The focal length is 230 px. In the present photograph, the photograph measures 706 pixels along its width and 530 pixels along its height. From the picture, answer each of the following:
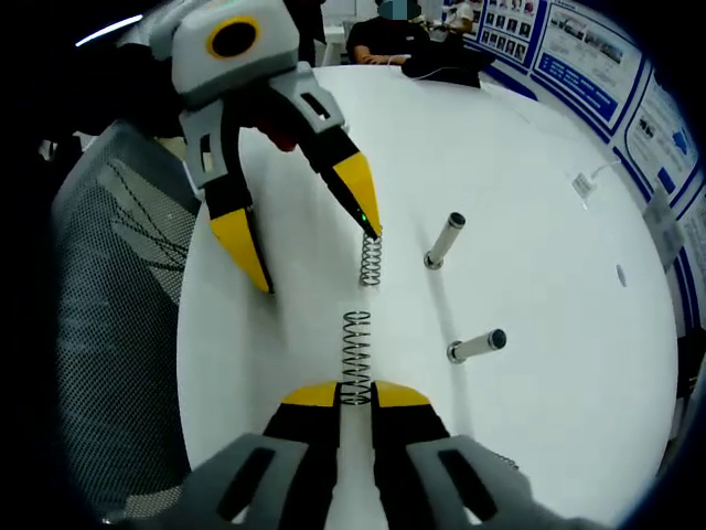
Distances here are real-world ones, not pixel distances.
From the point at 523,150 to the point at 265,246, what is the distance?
421mm

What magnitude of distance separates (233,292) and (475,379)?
205 mm

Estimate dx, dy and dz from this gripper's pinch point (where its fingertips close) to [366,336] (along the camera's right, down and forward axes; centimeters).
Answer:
(0.3, -1.7, 3.6)

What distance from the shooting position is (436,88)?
37.3 cm

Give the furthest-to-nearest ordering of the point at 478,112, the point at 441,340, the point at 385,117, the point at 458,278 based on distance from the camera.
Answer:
the point at 478,112 → the point at 385,117 → the point at 458,278 → the point at 441,340

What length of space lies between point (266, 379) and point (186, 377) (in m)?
0.077

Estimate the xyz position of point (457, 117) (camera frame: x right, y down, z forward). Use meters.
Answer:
(0.173, -0.267, 0.308)

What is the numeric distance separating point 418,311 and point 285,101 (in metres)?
0.171

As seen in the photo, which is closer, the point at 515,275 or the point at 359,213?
the point at 359,213

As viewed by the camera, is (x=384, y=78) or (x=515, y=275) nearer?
(x=515, y=275)

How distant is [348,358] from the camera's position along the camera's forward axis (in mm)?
154

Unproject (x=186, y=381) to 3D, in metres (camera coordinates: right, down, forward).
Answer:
(-0.141, 0.090, 0.139)

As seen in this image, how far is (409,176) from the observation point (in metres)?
0.231

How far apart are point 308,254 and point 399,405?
0.140 metres

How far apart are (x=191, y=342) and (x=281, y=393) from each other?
0.091m

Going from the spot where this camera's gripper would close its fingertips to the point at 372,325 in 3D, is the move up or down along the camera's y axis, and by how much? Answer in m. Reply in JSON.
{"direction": "up", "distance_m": 0.024}

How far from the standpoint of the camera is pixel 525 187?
0.239 m

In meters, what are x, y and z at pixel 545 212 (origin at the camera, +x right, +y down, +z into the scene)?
(0.245, -0.078, 0.222)

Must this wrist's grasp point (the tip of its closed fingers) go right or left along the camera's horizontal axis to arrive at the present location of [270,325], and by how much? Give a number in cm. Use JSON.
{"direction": "left", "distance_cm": 6.9}

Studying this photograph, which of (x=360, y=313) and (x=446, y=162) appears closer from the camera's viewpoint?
(x=360, y=313)

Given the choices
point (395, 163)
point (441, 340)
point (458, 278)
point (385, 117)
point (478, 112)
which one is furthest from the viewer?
point (478, 112)

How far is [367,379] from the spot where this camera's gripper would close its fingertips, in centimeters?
2.5

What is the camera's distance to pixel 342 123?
0.115 meters

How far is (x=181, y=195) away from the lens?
20.9 cm

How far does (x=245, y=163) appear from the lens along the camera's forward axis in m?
0.243

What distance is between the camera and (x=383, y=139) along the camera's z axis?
0.859 feet

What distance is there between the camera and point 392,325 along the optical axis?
6.50 inches
